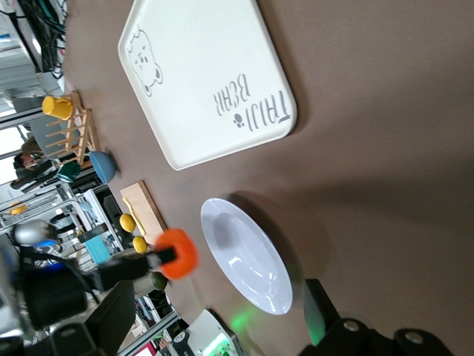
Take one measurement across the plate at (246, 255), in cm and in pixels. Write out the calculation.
True size ≈ 21.3 cm
Edges: (209, 199), (284, 313)
Size in pixels = √((284 − 209)² + (313 − 199)²) = 136 px
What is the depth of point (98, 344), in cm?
11.1
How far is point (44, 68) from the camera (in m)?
1.134
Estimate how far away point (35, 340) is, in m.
0.362
